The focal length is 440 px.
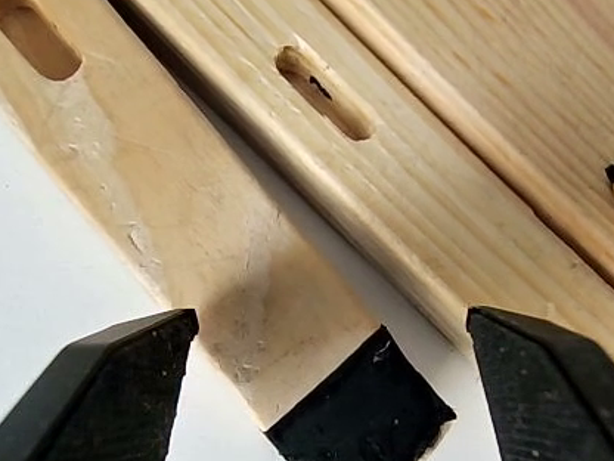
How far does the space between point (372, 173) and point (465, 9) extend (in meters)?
0.059

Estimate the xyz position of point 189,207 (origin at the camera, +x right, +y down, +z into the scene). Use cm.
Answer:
(-2.7, -0.5, 10.5)

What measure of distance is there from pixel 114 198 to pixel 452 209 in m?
0.081

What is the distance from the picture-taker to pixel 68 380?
0.060 m

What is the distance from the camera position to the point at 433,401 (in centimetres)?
9.9

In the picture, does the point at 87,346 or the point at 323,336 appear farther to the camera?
the point at 323,336

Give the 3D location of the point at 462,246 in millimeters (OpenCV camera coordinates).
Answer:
(39, 4, 112)

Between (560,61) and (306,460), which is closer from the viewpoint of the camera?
(306,460)

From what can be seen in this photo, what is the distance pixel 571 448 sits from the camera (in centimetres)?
5.7

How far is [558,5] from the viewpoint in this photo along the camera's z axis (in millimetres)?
144

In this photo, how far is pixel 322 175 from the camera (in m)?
0.113

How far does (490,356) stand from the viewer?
8.4cm

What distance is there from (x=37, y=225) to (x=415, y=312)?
0.338 ft

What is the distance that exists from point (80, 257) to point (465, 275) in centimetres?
9.8

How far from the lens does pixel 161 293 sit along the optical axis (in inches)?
3.89

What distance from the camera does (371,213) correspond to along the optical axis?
0.364ft

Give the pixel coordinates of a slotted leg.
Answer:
[130, 188]
